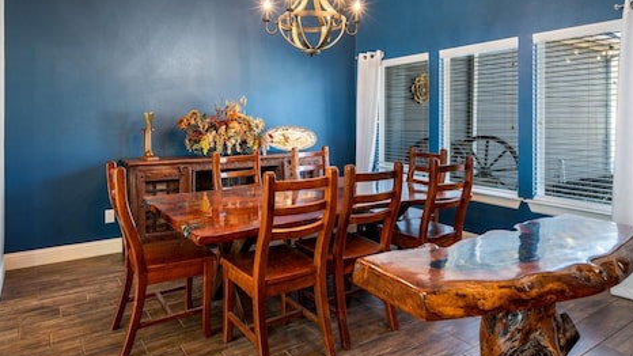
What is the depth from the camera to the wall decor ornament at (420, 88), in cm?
480.5
